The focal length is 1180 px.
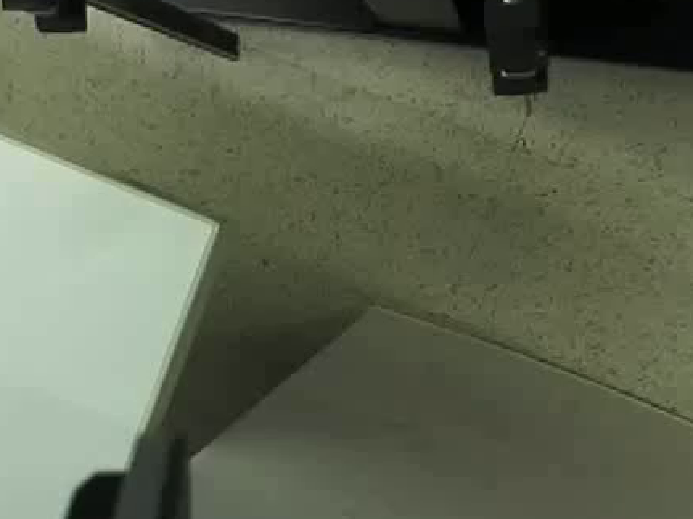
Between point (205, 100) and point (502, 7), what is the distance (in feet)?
3.055

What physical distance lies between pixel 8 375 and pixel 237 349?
83.0 centimetres

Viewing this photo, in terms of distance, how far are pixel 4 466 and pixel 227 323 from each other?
82.6 cm

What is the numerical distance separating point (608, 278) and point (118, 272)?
0.854 meters

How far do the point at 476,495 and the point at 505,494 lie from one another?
30 mm

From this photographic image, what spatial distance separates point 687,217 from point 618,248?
0.251 feet

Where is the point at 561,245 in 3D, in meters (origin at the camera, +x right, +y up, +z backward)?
(0.231, 0.014, -1.289)

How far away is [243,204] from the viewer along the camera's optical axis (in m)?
1.347

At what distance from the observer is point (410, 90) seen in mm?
1308

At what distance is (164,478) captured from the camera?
0.140m

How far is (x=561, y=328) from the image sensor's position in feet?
4.245

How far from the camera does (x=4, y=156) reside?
0.528 m

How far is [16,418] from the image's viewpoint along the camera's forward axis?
53.0cm

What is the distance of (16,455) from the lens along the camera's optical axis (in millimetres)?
531

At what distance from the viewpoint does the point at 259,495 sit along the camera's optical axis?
1.844 ft

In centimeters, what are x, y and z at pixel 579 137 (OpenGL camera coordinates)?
(24.6, 12.8, -128.0)

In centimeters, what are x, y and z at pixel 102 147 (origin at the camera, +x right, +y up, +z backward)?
(-28.4, 13.0, -137.3)

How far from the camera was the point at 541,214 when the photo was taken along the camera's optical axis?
1.292 meters
